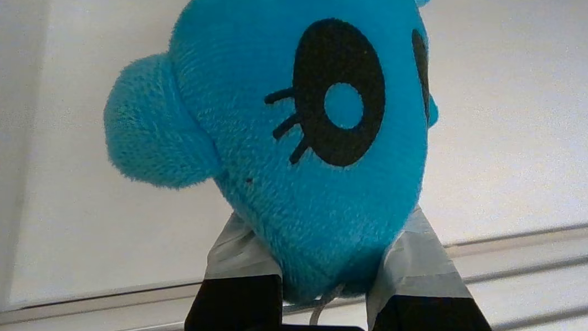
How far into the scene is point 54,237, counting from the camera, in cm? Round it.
Maybe 25 centimeters.
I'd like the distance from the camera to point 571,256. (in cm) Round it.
About 32 centimeters.
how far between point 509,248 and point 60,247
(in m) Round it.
roughly 0.35 meters
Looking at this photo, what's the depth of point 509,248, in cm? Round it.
31 centimeters from the camera.
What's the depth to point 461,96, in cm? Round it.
Roughly 37 centimeters.
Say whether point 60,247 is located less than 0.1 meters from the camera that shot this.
no
